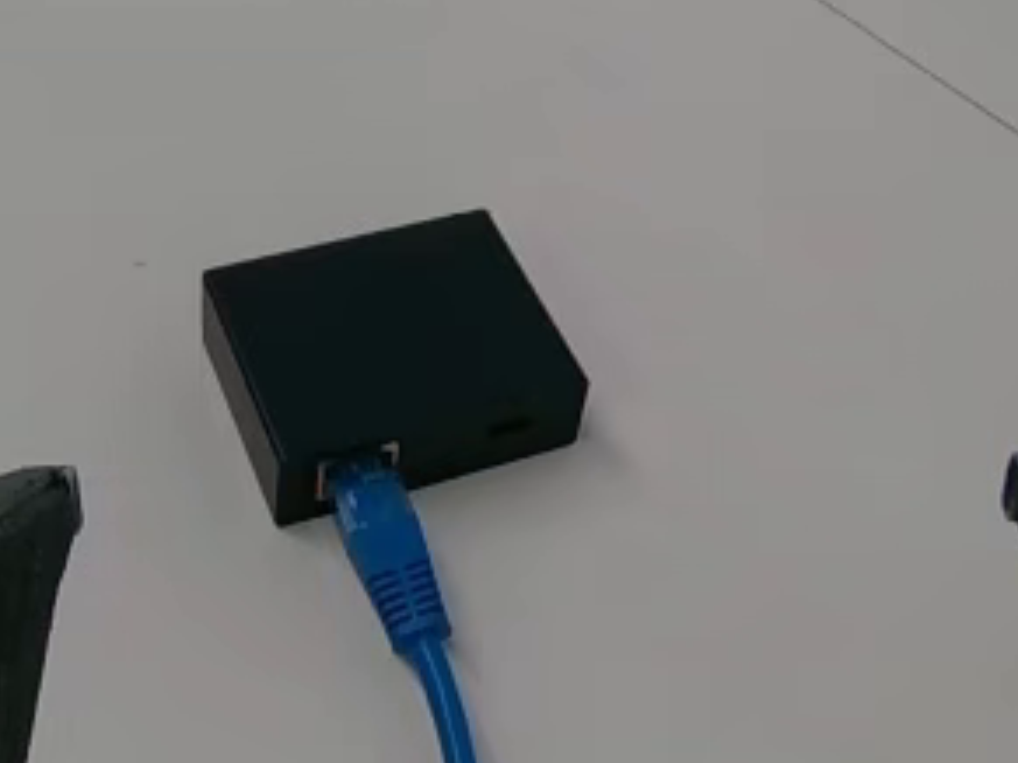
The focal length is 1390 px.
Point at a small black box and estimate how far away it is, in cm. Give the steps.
Location: (407, 344)
Edges: (230, 402), (547, 313)
Apparent span = sqrt((547 - 230)**2 + (402 - 313)**2) = 329 px
Physical span ~ 5.6 cm
Depth = focal length * physical span / apparent span = 1390 * 5.6 / 329 = 23.7 cm
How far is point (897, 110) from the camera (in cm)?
31.3
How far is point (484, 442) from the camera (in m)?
0.225
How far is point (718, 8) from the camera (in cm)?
33.1
